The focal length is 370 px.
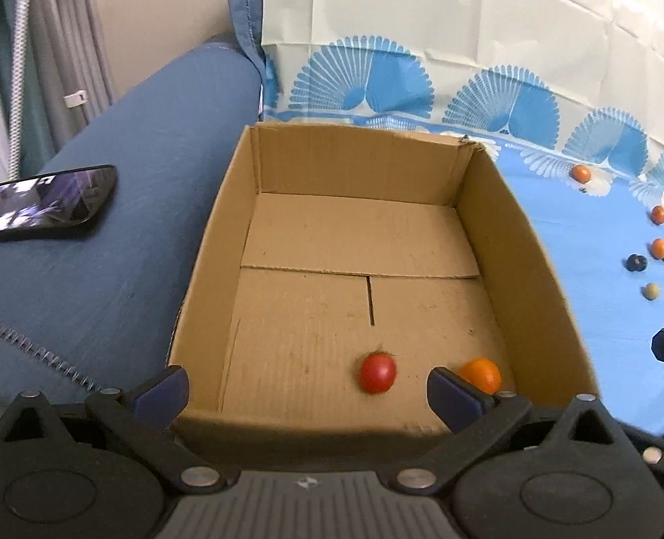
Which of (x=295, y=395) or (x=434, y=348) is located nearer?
(x=295, y=395)

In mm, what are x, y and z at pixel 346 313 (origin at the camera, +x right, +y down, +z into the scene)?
(14, 43, 359)

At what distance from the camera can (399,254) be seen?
1.365 ft

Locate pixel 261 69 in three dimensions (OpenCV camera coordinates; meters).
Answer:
(-0.126, -0.370, 0.599)

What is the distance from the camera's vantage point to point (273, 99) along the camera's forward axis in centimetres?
64.0

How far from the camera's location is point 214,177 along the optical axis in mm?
390

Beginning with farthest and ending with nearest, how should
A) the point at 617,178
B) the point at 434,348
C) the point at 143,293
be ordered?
1. the point at 617,178
2. the point at 434,348
3. the point at 143,293

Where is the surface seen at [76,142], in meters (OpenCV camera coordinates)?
(-0.280, -0.145, 0.317)

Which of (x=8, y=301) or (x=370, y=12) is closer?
(x=8, y=301)

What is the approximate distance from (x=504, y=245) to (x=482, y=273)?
0.054 metres

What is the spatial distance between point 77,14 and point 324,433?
1008mm

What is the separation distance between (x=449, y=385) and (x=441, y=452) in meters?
0.053

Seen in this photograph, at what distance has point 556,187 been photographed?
0.587 meters

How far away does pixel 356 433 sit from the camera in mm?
180

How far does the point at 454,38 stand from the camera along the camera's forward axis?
1.846 ft

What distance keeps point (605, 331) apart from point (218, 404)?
0.471 m

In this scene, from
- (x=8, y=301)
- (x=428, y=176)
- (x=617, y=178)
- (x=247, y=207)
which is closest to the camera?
(x=8, y=301)

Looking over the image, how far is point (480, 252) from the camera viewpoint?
0.406 m

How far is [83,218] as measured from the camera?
0.713 ft

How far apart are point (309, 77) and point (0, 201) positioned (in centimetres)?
55.3

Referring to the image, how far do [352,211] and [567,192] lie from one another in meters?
0.446

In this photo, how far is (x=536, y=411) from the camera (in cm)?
8.6

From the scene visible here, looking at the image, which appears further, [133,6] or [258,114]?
[133,6]
